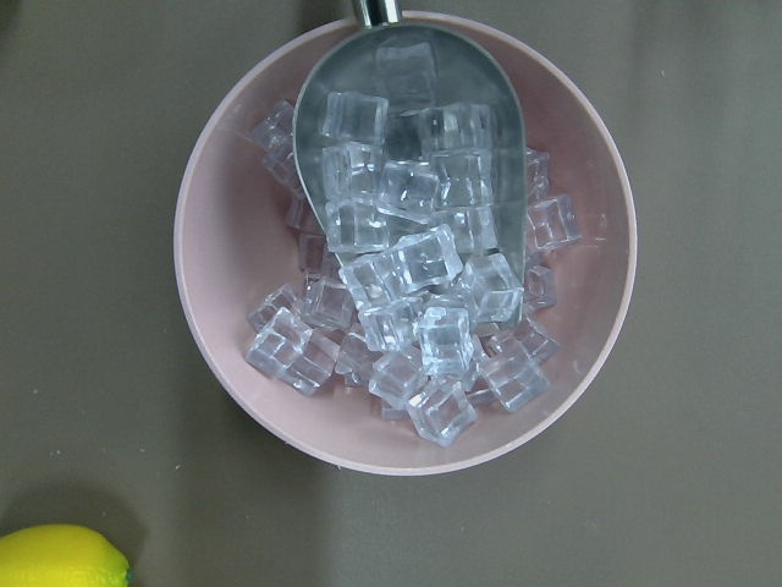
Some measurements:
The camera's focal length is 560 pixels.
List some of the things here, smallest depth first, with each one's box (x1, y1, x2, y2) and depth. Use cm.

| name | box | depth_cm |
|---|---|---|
| clear ice cube | [375, 42, 436, 110] | 24.5 |
| clear ice cube | [389, 225, 463, 294] | 24.8 |
| clear ice cube | [321, 92, 389, 146] | 24.8 |
| clear ice cube | [418, 103, 494, 157] | 25.1 |
| clear ice cube | [459, 253, 523, 322] | 25.1 |
| clear ice cube | [375, 161, 440, 224] | 25.2 |
| clear ice cube | [321, 142, 384, 201] | 25.2 |
| clear ice cube | [431, 149, 494, 208] | 25.3 |
| clear ice cube | [325, 199, 390, 253] | 25.4 |
| clear ice cube | [417, 307, 474, 375] | 25.5 |
| clear ice cube | [431, 205, 497, 254] | 25.5 |
| clear ice cube | [358, 297, 423, 351] | 25.7 |
| clear ice cube | [368, 346, 428, 408] | 26.7 |
| clear ice cube | [406, 378, 477, 446] | 26.9 |
| pink bowl | [175, 12, 637, 474] | 28.3 |
| clear ice cube | [301, 276, 354, 330] | 28.8 |
| clear ice cube | [527, 194, 580, 253] | 28.8 |
| yellow lemon | [0, 525, 130, 587] | 29.5 |
| clear ice cube | [248, 284, 299, 333] | 29.6 |
| clear ice cube | [523, 264, 557, 312] | 29.9 |

